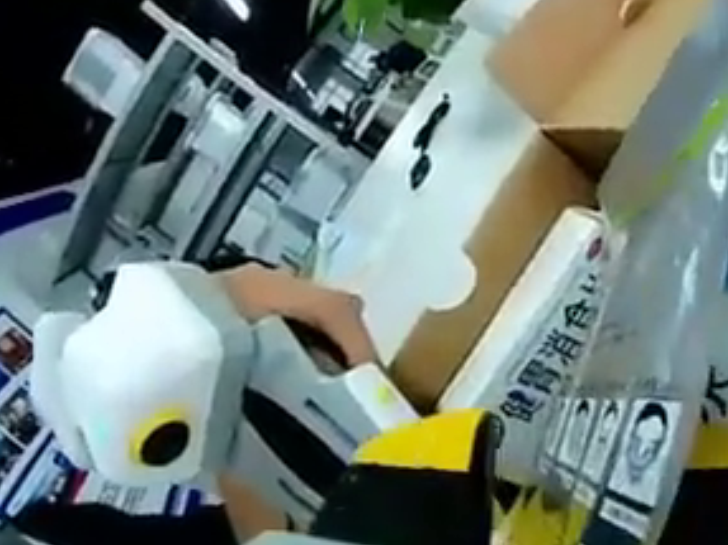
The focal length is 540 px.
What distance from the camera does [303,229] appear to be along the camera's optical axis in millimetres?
2676

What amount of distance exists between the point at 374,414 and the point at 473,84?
2.833ft

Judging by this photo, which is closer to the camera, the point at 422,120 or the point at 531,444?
the point at 531,444

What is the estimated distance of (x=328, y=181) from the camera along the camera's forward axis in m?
2.63

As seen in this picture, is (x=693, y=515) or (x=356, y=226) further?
(x=356, y=226)

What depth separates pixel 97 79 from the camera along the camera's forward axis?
2.34 m

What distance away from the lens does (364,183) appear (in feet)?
5.33

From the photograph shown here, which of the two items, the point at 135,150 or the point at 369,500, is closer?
the point at 369,500

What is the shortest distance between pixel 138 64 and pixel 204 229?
0.89m

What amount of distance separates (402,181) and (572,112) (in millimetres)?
834

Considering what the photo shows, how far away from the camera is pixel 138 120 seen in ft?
8.38

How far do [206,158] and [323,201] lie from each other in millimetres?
676

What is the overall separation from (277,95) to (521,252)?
2201 mm

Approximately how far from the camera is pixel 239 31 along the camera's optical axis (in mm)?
3981

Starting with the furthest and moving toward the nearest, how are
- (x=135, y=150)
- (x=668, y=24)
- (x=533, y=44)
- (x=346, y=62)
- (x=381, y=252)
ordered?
1. (x=346, y=62)
2. (x=135, y=150)
3. (x=381, y=252)
4. (x=533, y=44)
5. (x=668, y=24)

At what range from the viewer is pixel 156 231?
4067 mm

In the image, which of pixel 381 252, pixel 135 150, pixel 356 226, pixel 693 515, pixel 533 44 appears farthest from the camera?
pixel 135 150

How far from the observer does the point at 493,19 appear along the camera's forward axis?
54.9cm

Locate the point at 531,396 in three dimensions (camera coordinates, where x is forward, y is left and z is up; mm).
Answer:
(197, -62, -50)

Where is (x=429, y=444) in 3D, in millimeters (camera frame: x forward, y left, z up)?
(99, -11, -33)

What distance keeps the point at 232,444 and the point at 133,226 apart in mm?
4082

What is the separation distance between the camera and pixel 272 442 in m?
0.20

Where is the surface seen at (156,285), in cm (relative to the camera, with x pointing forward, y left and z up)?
(19.0, 7.9, -0.7)
